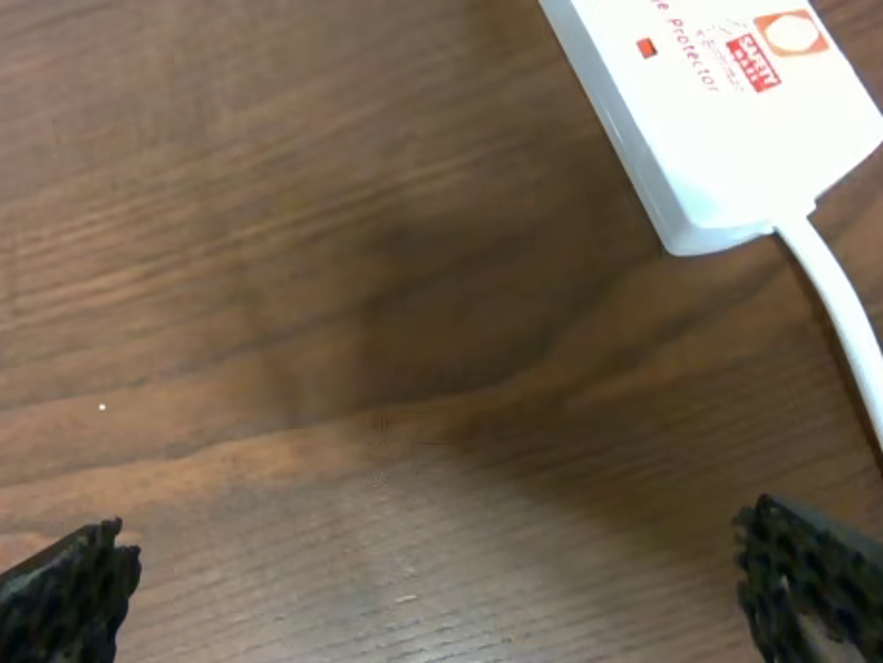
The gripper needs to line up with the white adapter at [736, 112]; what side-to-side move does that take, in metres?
0.088 metres to the right
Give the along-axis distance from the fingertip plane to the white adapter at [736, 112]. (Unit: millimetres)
approx. 110 millimetres
